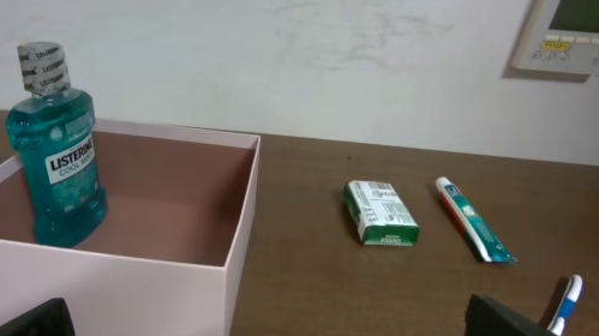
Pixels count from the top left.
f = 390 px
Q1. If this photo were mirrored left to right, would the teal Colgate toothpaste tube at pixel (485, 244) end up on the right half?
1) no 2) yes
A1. 1)

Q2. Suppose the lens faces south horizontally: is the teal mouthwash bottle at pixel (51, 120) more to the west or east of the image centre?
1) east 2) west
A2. 1)

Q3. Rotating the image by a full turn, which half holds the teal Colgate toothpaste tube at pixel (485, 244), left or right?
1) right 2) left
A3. 1)

